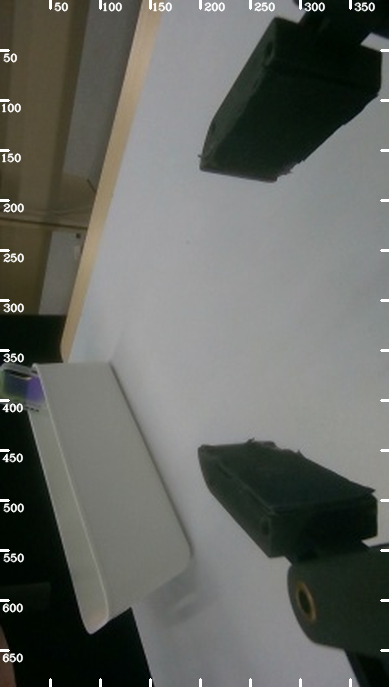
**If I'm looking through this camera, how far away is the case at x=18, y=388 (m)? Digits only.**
0.440

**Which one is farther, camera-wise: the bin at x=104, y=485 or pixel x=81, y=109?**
pixel x=81, y=109

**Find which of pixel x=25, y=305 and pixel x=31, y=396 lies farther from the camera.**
pixel x=25, y=305

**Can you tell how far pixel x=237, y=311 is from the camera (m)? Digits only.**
0.276

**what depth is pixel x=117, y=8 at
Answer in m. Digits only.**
1.700

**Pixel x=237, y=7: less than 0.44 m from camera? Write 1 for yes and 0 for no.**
1

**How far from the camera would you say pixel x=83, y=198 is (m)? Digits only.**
1.973

